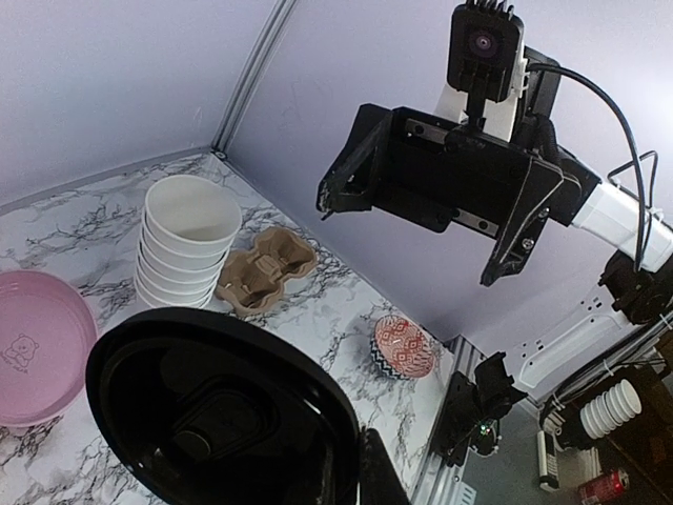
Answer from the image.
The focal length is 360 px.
Please compare the point at column 148, row 251 and the point at column 569, row 444 and say which is nearer to the camera. Answer in a sentence.
That would be the point at column 148, row 251.

Please compare the point at column 41, row 354 and the point at column 342, row 159 and say which is nearer to the camera. Answer in a sentence.
That would be the point at column 342, row 159.

Please compare the point at column 393, row 146 and the point at column 156, row 468 and say which is nearer to the camera. Answer in a sentence.
That would be the point at column 156, row 468.

how far is the point at column 151, row 176 from the point at column 393, row 146 in real life
Tell me briefly.
~0.556 m

